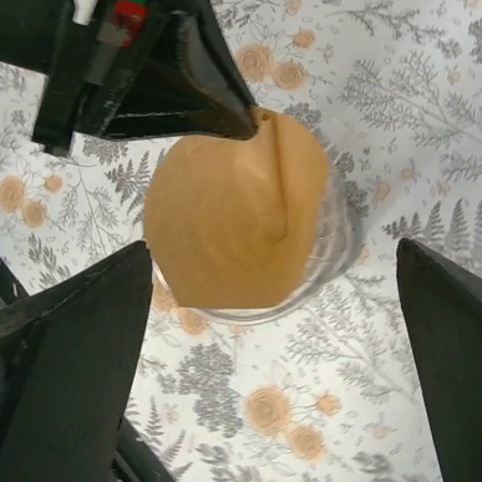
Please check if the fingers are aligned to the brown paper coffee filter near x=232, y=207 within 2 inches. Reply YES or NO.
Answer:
NO
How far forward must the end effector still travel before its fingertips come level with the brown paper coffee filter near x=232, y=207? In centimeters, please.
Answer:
About 8.6 centimeters
